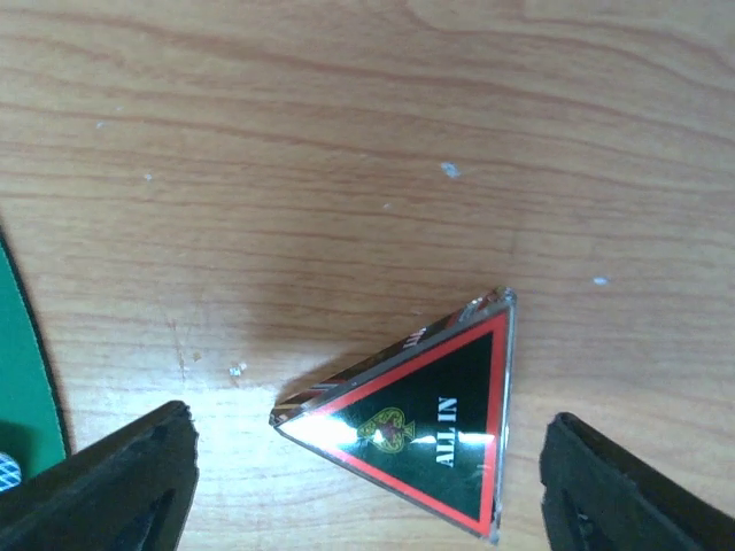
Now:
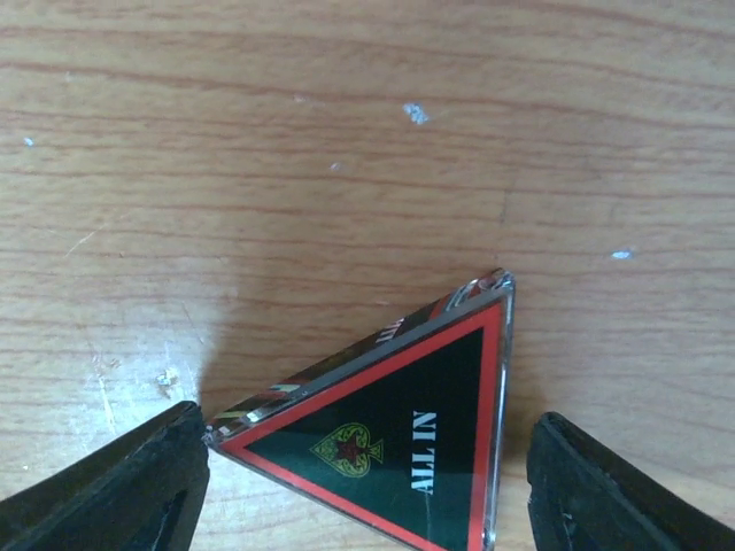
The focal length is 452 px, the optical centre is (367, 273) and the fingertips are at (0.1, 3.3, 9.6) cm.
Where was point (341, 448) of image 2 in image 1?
[381, 429]
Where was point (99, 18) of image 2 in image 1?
[216, 89]
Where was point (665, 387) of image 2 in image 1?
[633, 386]
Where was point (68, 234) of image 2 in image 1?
[169, 250]
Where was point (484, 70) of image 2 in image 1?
[502, 141]
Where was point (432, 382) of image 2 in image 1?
[453, 375]
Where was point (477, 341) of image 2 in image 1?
[488, 342]
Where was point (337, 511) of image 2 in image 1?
[375, 482]
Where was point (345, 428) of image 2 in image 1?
[384, 412]
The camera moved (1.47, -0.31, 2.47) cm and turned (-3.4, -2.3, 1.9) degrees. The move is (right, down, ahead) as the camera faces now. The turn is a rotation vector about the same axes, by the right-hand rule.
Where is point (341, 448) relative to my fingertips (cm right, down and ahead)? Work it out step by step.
Same point in image 1: (381, 429)
Lens distortion: small
With the camera's turn undone = (381, 429) rotated by (3.4, 2.3, -1.9) degrees = (403, 399)
Parallax in x = 403 − 341 = 62 px
Pixels from centre = 403 − 367 = 36 px
Depth = (focal length × move right − pixels from centre × move ahead) ÷ parallax = (452 × 1.47 − 36 × 2.47) ÷ 62 = (664.44 − 88.92) ÷ 62 = 575.52 ÷ 62 = 9.3 cm
Right of the camera = (x − centre x) × depth ÷ focal length = (341 − 367) × 9.3 ÷ 452 = -0.5 cm
Down from the camera = (y − centre y) × depth ÷ focal length = (448 − 273) × 9.3 ÷ 452 = 3.6 cm
Offset = (right, down, depth) − fingertips = (-0.5, 3.6, 9.3) − (0.1, 3.3, 9.6) = (-0.6, 0.3, -0.3) cm
Between the fingers? yes
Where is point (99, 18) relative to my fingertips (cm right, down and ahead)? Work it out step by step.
Same point in image 1: (216, 89)
Lens distortion: small
With the camera's turn undone = (216, 89) rotated by (3.4, 2.3, -1.9) degrees = (226, 65)
Parallax in x = 226 − 99 = 127 px
Pixels from centre = 226 − 367 = -141 px
Depth = (focal length × move right − pixels from centre × move ahead) ÷ parallax = (452 × 1.47 − (-141) × 2.47) ÷ 127 = (664.44 − (-348.27)) ÷ 127 = 1012.71 ÷ 127 = 8.0 cm
Right of the camera = (x − centre x) × depth ÷ focal length = (99 − 367) × 8.0 ÷ 452 = -4.7 cm
Down from the camera = (y − centre y) × depth ÷ focal length = (18 − 273) × 8.0 ÷ 452 = -4.5 cm
Offset = (right, down, depth) − fingertips = (-4.7, -4.5, 8.0) − (0.1, 3.3, 9.6) = (-4.8, -7.8, -1.6) cm
Between the fingers? no
